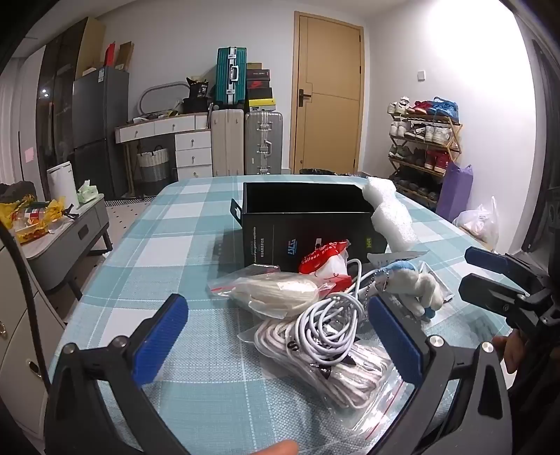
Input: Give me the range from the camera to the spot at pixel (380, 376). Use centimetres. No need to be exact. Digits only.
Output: 11
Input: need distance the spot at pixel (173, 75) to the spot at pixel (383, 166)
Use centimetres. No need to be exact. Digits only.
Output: 257
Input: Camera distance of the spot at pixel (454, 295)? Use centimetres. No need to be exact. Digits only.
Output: 20
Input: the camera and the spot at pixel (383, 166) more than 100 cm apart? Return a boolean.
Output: true
